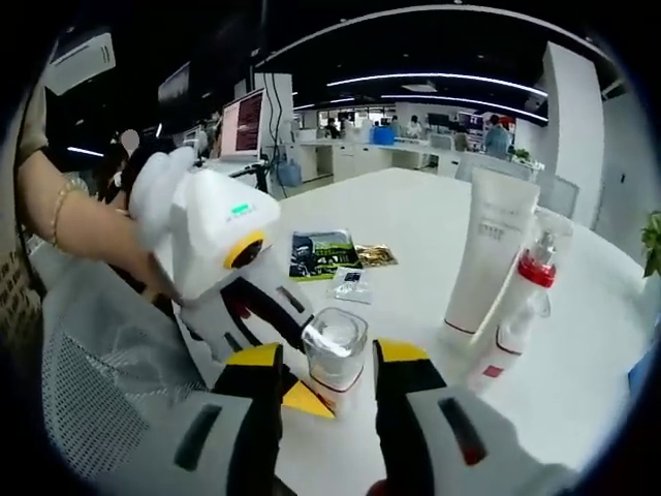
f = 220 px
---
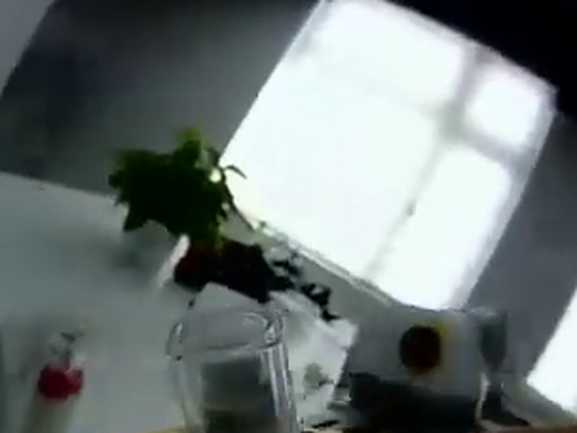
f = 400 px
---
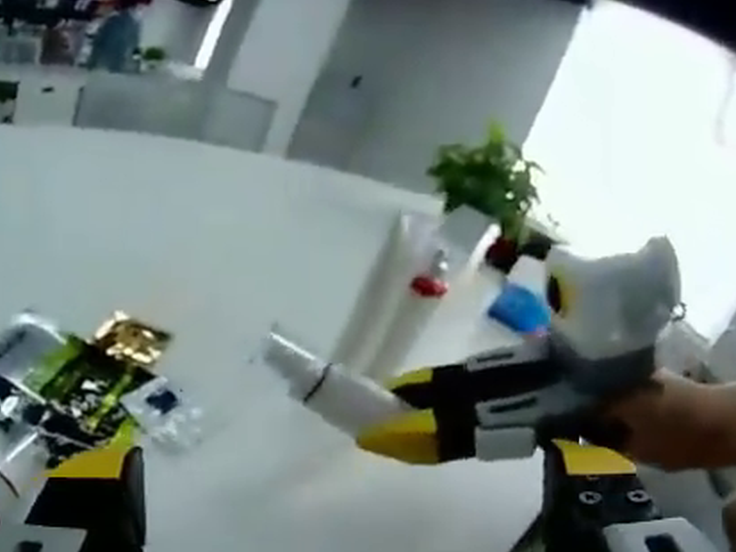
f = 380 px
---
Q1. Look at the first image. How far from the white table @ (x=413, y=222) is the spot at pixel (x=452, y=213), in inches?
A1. Approx. 6.2 inches

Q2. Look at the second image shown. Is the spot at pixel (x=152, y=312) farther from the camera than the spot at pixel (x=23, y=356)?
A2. Yes

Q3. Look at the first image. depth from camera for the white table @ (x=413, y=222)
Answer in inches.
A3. Approx. 19.0 inches

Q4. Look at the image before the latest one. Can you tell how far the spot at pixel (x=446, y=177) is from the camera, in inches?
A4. Approx. 87.7 inches

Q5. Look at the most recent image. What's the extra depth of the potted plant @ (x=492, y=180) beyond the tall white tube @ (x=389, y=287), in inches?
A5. Approx. 27.3 inches

